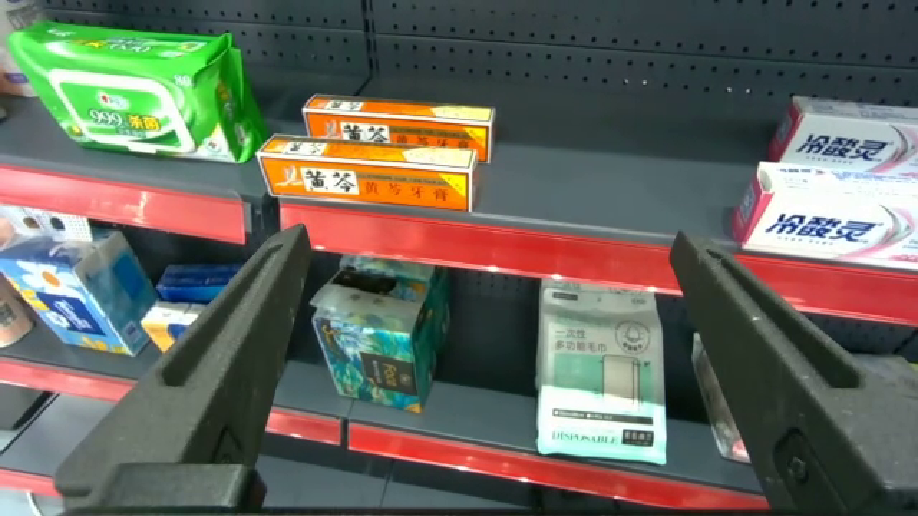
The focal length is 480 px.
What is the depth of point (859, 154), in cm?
43.9
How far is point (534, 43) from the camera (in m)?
0.567
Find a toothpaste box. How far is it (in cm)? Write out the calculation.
Location: (824, 214)
Opposite edges: (824, 258), (832, 169)
Span in pixels = √((832 − 824)² + (258 − 169)²) = 89 px
Physical span ≈ 6.6 cm
Distance from the camera = focal length × physical span ÷ span in pixels = 480 × 6.6 ÷ 89 = 35.6 cm
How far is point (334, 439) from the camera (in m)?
0.678
